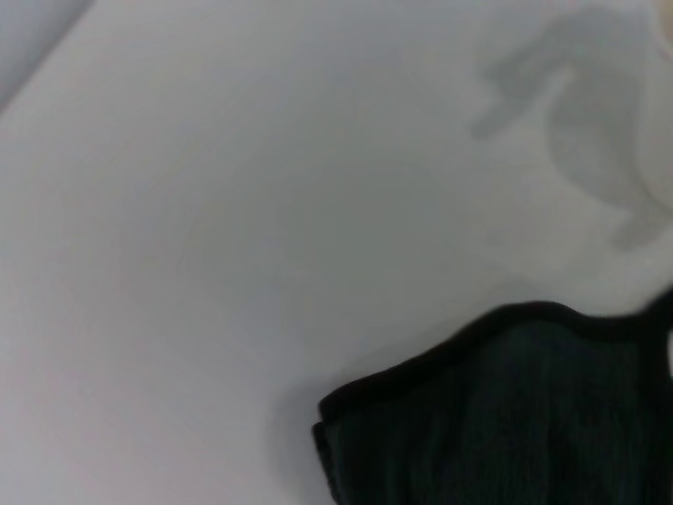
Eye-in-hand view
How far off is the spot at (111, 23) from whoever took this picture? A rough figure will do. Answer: It's about 14 in away.
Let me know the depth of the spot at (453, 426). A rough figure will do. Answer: 9 in, roughly.
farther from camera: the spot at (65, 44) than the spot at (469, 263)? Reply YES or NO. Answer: YES
